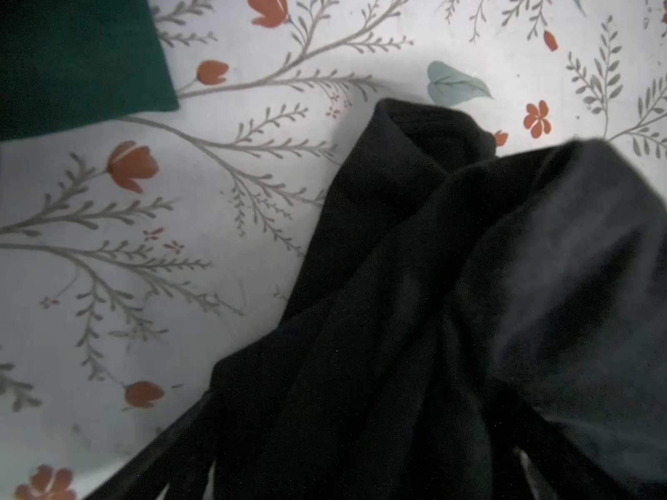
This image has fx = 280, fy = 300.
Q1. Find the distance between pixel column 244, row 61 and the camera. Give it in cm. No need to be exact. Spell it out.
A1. Eleven centimetres

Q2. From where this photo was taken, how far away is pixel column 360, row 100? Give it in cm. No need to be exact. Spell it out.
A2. Eleven centimetres

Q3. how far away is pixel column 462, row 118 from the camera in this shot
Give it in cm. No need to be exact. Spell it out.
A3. Eleven centimetres

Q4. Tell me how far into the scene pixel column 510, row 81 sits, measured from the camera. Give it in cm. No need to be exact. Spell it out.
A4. Twelve centimetres

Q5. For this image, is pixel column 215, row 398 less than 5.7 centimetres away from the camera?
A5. No

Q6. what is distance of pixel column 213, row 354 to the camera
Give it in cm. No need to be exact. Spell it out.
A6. Eleven centimetres

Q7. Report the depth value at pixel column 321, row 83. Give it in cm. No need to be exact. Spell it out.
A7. Eleven centimetres

